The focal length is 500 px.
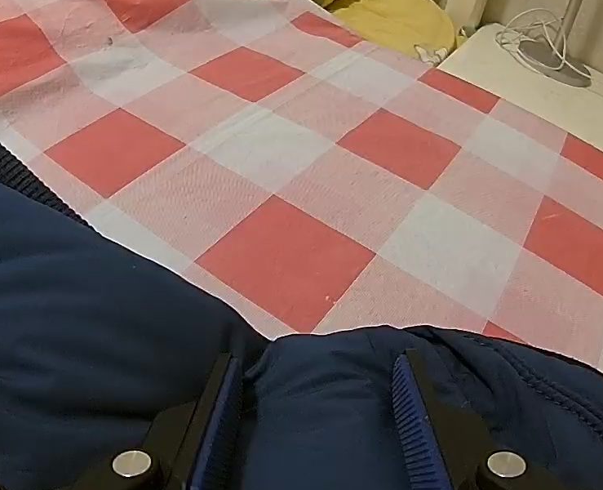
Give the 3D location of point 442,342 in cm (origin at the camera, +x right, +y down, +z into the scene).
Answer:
(4.1, 2.8, 13.9)

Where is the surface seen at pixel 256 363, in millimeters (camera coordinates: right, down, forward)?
(-12, 31, 130)

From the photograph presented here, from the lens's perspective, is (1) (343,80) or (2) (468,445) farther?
(1) (343,80)

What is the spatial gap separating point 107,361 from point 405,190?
18.1 cm

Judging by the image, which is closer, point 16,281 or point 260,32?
point 16,281

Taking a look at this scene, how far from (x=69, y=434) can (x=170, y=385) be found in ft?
0.09

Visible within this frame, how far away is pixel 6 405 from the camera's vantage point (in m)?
0.10

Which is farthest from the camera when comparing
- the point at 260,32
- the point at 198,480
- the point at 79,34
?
the point at 260,32

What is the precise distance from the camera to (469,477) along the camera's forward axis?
0.244 ft

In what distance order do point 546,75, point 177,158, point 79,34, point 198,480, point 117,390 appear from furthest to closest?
point 546,75, point 79,34, point 177,158, point 117,390, point 198,480

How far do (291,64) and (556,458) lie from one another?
285 mm

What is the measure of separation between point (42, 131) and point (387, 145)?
0.19m

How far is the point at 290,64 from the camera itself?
0.32 m

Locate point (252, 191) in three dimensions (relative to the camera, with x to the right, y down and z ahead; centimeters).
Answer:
(-2.3, -2.5, 23.5)

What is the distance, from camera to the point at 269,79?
306 millimetres

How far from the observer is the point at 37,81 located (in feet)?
0.88

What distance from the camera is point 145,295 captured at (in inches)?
4.96

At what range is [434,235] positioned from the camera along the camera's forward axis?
9.15 inches

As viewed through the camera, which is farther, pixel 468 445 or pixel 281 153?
pixel 281 153

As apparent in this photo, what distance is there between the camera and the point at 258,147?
0.26 m

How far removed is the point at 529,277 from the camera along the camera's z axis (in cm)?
22.3

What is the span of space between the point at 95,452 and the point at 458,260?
0.18 metres

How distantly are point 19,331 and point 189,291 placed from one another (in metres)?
0.05
